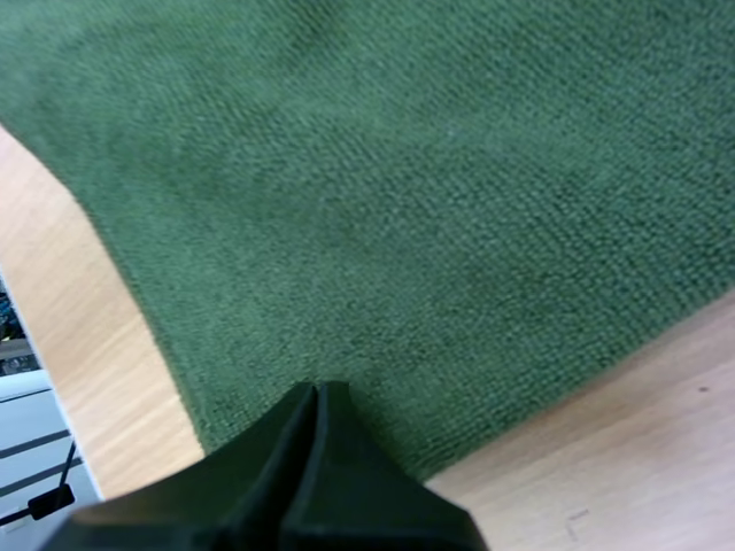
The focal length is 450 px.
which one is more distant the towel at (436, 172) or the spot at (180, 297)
That would be the spot at (180, 297).
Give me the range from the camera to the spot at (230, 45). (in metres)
Approximately 0.125 metres.
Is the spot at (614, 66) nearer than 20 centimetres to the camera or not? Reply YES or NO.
YES
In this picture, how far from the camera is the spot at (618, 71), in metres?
0.095 metres from the camera.
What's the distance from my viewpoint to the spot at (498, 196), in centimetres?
Maybe 10.1 centimetres.
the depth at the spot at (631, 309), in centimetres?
That's 9.3 centimetres.
